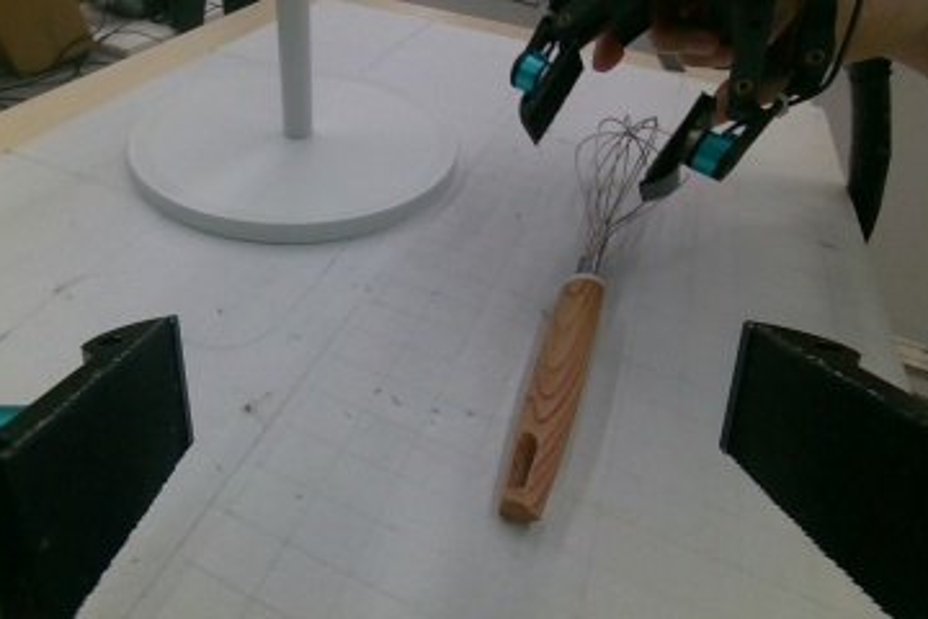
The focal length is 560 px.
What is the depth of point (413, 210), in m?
0.323
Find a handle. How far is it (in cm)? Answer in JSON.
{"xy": [552, 395], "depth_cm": 21.5}
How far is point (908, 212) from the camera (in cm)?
149.6
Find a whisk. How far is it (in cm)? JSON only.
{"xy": [617, 150], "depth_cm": 40.7}
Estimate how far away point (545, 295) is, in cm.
28.6
